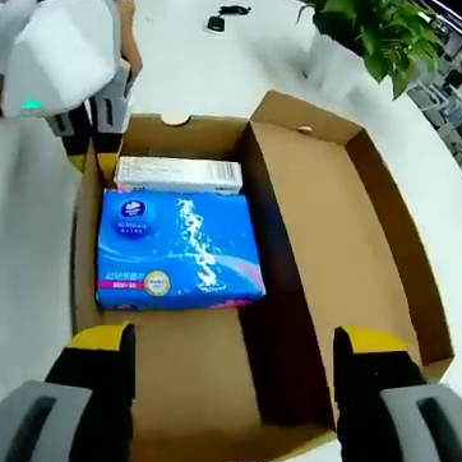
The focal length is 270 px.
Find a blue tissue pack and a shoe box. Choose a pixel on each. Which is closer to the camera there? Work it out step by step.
Blue tissue pack: at (176, 252), depth ≈ 20.3 cm
Shoe box: at (357, 216), depth ≈ 25.7 cm
Comparison: 20.3 < 25.7
Closer to the camera: blue tissue pack
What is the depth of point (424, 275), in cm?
21.6
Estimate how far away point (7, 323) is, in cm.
17.8
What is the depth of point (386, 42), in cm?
38.0
